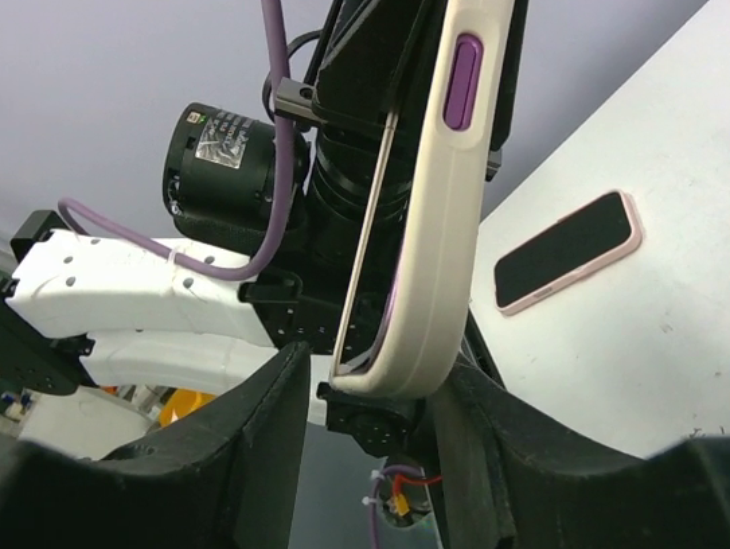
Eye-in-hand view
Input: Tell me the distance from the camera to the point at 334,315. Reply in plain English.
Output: From where the picture was taken, the point at 334,315 is about 29.3 centimeters away.
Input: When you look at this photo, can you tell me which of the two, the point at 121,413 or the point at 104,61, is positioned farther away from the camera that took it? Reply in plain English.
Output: Measured from the camera, the farther of the point at 121,413 and the point at 104,61 is the point at 121,413.
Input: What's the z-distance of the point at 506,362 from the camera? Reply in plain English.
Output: Relative to the camera, the point at 506,362 sits at a depth of 49.2 centimeters.
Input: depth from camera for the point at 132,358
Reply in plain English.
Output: The camera sees the point at 132,358 at a depth of 40.3 centimeters.
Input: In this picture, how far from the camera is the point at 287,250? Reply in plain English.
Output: The depth of the point at 287,250 is 28.4 centimeters.
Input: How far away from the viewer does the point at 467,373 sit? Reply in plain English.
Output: The distance between the camera and the point at 467,373 comes out to 11.5 centimeters.
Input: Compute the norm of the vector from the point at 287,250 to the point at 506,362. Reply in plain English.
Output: distance from the point at 287,250 to the point at 506,362 is roughly 28.8 centimeters
